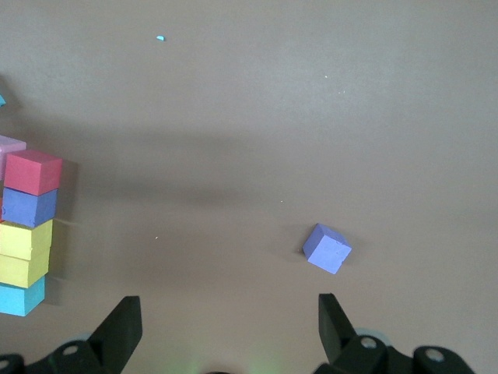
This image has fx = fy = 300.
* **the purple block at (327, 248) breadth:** 7.5 cm
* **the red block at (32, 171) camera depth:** 50.9 cm
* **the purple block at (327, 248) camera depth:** 53.6 cm
